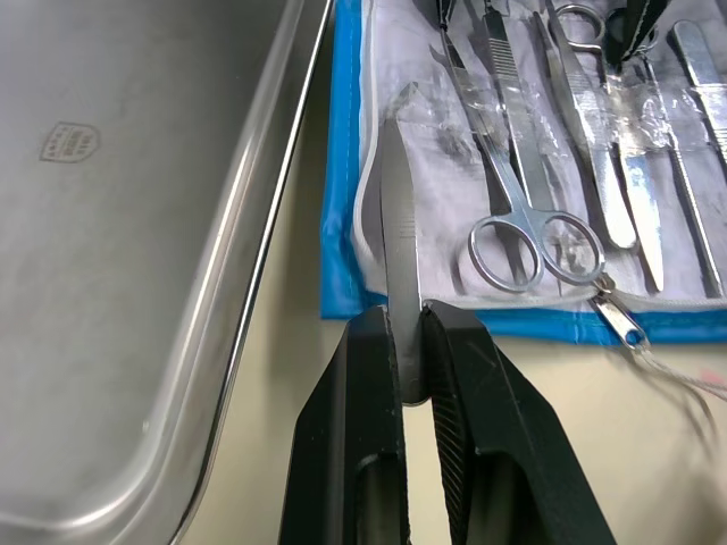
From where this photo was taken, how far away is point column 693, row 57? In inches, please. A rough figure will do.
About 7 inches.

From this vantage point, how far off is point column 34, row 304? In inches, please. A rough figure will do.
About 6 inches.

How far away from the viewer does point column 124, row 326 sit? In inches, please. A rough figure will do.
About 6 inches.

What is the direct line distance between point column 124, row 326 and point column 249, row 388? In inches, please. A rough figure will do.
About 2 inches.

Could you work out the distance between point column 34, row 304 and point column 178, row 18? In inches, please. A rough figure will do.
About 6 inches.

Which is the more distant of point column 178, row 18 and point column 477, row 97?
Point column 178, row 18.

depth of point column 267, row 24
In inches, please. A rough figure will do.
About 8 inches.

